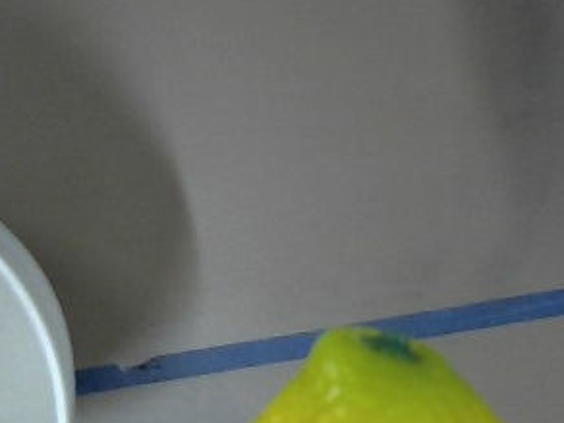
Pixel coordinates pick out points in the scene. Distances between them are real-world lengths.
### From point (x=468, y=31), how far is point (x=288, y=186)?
3.2 inches

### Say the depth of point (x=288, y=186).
12.4 inches

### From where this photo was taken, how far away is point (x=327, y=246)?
12.6 inches

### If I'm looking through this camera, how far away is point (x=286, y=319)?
12.8 inches

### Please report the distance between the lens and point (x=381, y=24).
11.9 inches

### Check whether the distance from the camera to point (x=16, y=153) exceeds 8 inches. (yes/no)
yes

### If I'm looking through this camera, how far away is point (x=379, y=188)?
12.4 inches

